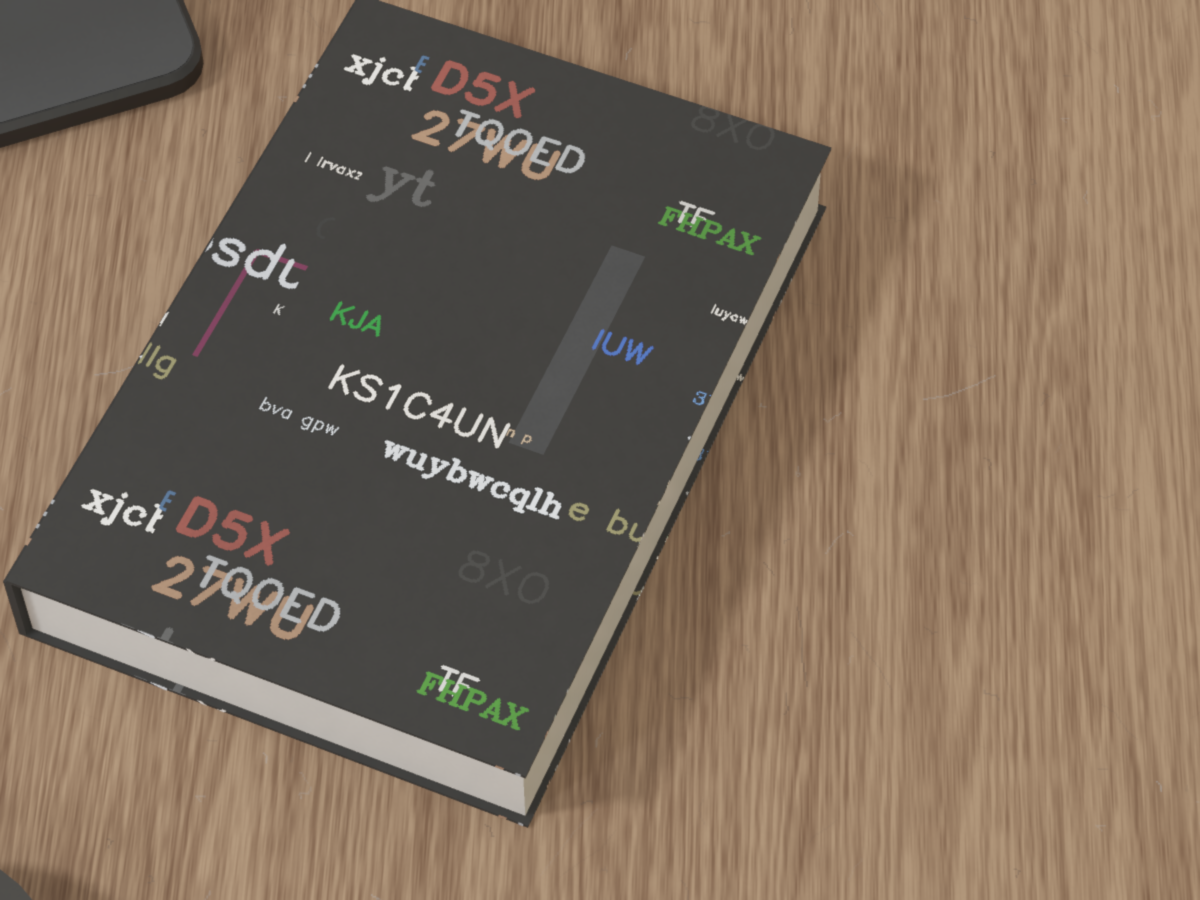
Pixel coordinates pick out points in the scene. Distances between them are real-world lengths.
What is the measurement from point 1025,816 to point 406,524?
0.144 m

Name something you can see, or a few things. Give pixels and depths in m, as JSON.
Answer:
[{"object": "book", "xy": [427, 406], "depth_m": 0.713}]

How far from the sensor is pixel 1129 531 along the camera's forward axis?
72.2 centimetres

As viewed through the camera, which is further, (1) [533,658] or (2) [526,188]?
(2) [526,188]

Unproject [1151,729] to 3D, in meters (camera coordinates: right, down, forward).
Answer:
(0.117, 0.059, 0.695)

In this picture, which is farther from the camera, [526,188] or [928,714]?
[526,188]

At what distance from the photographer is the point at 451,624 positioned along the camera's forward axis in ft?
2.241

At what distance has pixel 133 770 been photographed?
0.691 metres

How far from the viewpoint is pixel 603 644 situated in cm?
70.1

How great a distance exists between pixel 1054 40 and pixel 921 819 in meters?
0.216

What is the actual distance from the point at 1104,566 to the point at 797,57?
0.158 m

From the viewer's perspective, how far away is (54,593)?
2.255 ft

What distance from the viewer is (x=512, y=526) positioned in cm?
69.6

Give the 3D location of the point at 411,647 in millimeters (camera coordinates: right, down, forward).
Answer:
(-39, 41, 680)

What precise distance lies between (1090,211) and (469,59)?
0.150m

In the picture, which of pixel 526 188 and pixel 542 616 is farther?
pixel 526 188

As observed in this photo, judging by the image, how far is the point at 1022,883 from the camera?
26.61 inches

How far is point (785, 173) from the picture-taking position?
0.747 meters
